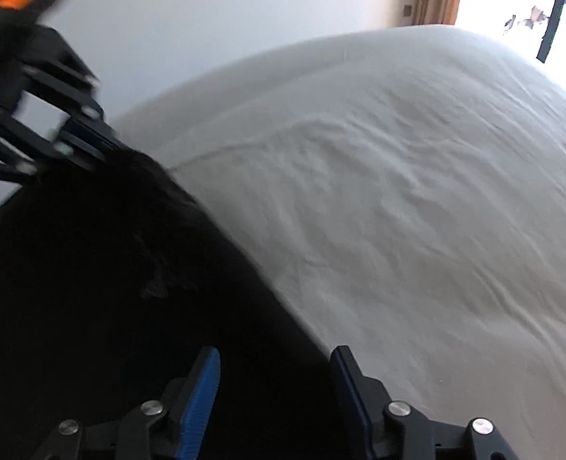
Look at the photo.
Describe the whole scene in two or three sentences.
A large piece of black fabric lies on a wrinkled, pale sheet that looks like it covers a bed. Gripper fingers with blue pads reach in from the bottom edge, and a blurry dark mechanical part touches the fabric at the upper left. A bright opening is partly visible in the top right corner.
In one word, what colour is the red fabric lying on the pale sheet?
Black
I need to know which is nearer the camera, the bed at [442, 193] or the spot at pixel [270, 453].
Going with the spot at pixel [270, 453].
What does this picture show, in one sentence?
It shows a close view of black fabric on a pale, wrinkled sheet, with gripper fingers at the bottom and another dark mechanical part at the upper left.
